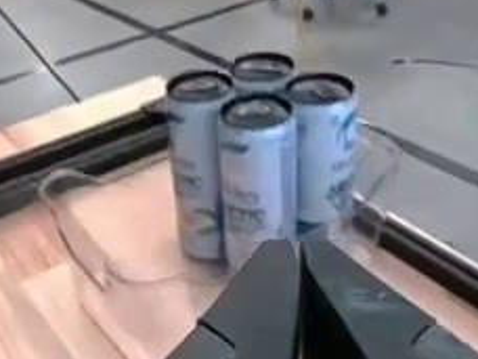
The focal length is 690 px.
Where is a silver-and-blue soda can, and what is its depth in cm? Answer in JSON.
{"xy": [323, 93], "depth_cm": 51.8}
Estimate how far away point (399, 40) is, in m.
3.194
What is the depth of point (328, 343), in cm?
8.1
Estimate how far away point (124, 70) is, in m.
3.085
